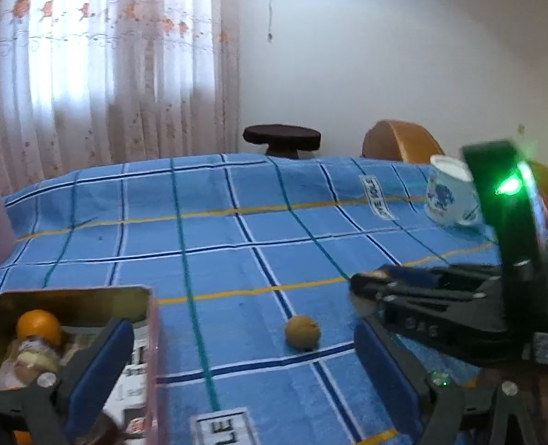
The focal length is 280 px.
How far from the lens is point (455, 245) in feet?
1.180

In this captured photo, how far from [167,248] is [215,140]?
1.978 metres

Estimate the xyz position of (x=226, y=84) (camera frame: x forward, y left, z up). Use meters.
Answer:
(2.146, 0.374, 1.171)

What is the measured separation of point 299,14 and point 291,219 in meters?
2.464

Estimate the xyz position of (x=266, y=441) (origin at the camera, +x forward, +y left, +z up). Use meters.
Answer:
(0.129, 0.001, -0.128)

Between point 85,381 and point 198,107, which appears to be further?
point 198,107

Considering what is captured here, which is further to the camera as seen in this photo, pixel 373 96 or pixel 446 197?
pixel 373 96

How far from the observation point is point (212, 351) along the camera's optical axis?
18.7 cm

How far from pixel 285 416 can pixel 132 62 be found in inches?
56.84

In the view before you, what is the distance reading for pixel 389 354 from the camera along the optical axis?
0.082m

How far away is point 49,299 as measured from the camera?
160 mm

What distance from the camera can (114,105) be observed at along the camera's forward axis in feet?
3.670

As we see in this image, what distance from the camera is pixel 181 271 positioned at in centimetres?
26.7

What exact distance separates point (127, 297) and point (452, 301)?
0.209 m

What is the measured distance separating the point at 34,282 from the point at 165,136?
1481 mm

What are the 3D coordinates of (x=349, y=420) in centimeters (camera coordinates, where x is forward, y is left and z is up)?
(14.4, -5.3, -12.5)

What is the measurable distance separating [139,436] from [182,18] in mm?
1995

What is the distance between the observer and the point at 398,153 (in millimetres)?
1277

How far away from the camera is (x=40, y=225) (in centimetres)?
30.8

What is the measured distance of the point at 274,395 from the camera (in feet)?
0.522

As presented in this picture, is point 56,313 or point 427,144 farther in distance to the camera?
point 427,144

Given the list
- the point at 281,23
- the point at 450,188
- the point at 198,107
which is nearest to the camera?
the point at 450,188

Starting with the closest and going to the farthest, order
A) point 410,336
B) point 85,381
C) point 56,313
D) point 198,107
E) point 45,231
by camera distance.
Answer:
point 85,381, point 410,336, point 56,313, point 45,231, point 198,107
